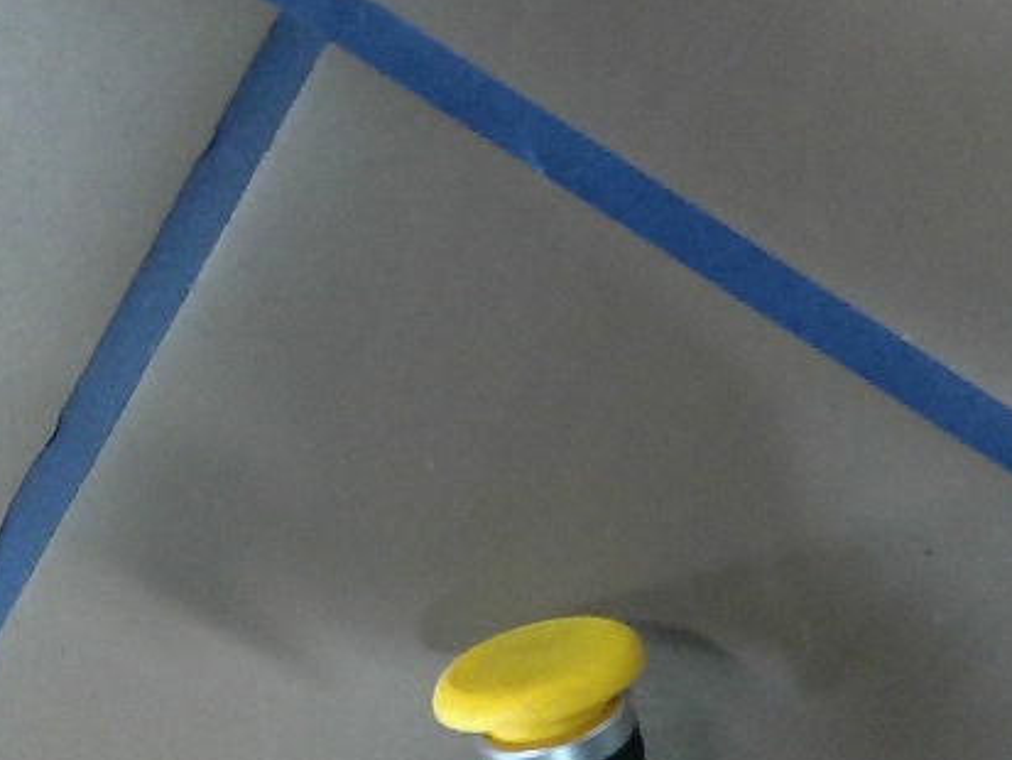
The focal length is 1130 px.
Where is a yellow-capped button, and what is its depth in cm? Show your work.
Pixel: (540, 685)
Endpoints: (434, 711), (645, 658)
Span in pixels = sqrt((645 - 434)^2 + (711 - 658)^2) = 218 px
True span: about 3.8 cm
Depth = focal length * true span / span in pixels = 1130 * 3.8 / 218 = 19.7 cm
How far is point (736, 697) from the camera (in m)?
0.22
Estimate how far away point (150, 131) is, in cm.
20.7
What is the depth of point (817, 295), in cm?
20.9
